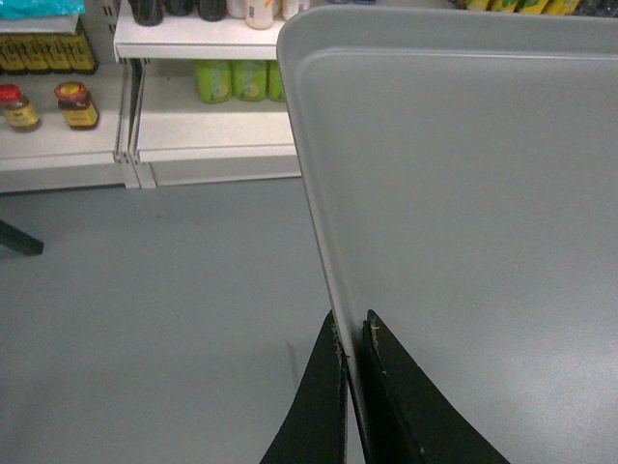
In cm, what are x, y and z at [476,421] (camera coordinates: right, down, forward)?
(3.9, 4.4, 9.3)

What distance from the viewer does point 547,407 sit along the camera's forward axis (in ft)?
0.322

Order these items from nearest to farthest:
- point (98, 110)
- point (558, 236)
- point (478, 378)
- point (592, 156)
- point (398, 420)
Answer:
point (398, 420)
point (478, 378)
point (558, 236)
point (592, 156)
point (98, 110)

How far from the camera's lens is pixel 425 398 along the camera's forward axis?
2.70 inches

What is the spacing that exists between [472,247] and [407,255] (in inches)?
0.89

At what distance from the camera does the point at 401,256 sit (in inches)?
4.60

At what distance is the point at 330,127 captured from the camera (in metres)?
0.143

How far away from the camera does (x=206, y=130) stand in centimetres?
108.7

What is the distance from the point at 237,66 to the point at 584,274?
1.121 meters

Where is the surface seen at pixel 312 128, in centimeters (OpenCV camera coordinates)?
(-0.1, -4.1, 14.2)

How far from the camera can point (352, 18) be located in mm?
160

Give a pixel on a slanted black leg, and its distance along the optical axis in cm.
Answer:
(18, 238), 92.5 cm

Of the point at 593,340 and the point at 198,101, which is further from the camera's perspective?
the point at 198,101

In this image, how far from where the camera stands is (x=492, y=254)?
122 millimetres

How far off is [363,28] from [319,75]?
30 mm

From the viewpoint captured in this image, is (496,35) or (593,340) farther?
(496,35)

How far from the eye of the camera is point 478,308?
0.363 ft

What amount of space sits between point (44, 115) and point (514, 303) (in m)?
1.276
